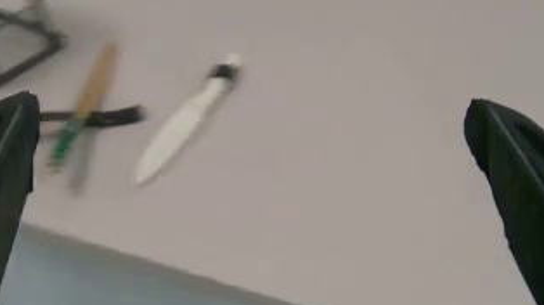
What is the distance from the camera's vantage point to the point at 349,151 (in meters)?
0.540

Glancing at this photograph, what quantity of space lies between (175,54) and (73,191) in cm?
24.1

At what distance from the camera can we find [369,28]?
27.19 inches

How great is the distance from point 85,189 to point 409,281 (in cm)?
26.0

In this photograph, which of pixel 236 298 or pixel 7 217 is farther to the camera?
pixel 236 298

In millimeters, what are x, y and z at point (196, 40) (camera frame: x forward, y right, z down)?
(659, -90, -132)

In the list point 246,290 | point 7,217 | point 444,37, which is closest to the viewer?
point 7,217

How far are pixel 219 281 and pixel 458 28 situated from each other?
0.460 metres

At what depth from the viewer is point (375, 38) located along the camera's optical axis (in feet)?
2.220

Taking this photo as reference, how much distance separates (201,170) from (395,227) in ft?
0.546

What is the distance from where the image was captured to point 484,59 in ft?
2.164

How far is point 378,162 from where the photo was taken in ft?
1.750

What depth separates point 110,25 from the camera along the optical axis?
667mm

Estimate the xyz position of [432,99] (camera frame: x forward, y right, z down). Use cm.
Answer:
(60.8, 16.4, -5.6)

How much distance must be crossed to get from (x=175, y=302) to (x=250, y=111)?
21.0cm

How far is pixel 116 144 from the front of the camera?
1.638 ft

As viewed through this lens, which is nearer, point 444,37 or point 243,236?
point 243,236

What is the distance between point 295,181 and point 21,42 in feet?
1.155

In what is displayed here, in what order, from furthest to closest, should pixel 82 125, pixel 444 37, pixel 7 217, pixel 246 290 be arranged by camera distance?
1. pixel 444 37
2. pixel 82 125
3. pixel 246 290
4. pixel 7 217

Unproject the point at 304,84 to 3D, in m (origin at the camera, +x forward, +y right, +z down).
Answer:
(0.618, 0.033, -0.075)

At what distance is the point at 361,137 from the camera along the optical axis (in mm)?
559

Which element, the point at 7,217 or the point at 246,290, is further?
the point at 246,290

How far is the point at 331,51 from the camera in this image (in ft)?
2.158
